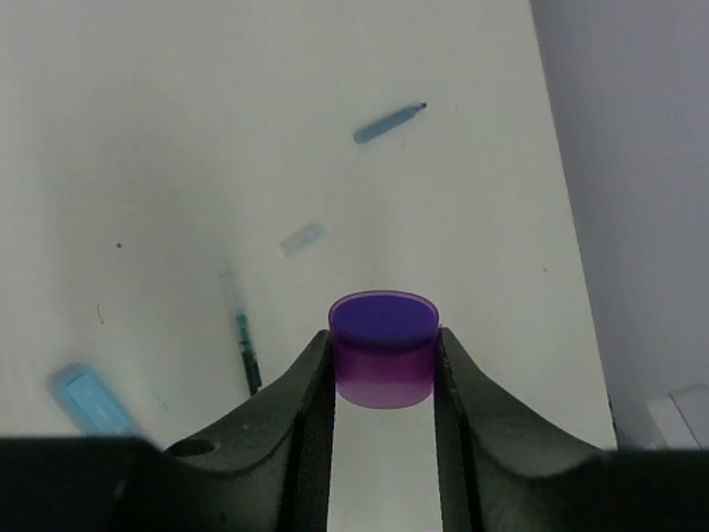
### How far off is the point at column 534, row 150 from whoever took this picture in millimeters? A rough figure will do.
679 mm.

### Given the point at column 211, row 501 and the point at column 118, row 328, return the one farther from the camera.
The point at column 118, row 328.

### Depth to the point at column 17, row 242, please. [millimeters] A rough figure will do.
332 mm.

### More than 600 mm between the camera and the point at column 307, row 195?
Nope.

